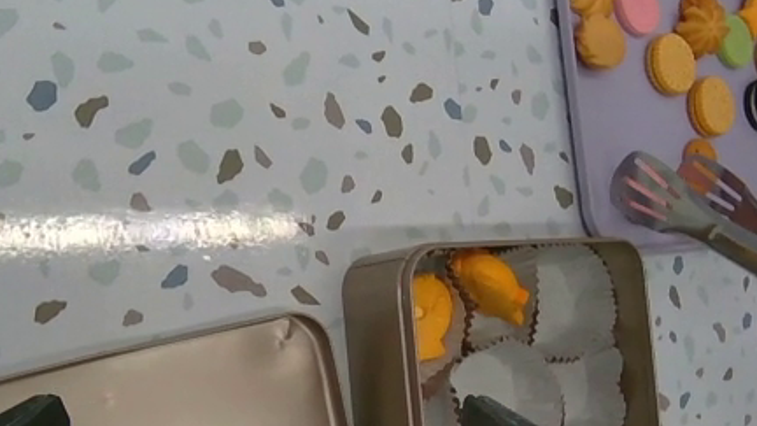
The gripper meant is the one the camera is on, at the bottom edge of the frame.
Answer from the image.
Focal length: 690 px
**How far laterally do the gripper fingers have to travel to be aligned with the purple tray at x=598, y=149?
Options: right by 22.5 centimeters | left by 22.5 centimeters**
right by 22.5 centimeters

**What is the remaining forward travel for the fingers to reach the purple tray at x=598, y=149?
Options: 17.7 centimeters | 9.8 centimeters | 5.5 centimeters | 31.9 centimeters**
31.9 centimeters

